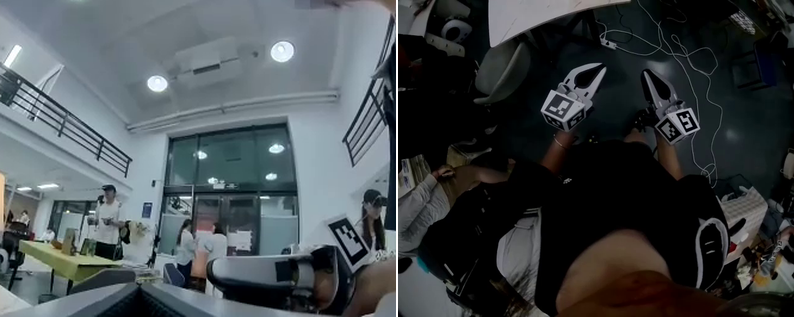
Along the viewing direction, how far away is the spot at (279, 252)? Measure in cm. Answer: 388 cm
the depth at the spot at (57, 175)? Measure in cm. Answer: 397 cm
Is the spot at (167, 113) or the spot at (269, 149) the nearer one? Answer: The spot at (269, 149)
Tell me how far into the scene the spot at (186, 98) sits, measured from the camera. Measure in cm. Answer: 572 cm
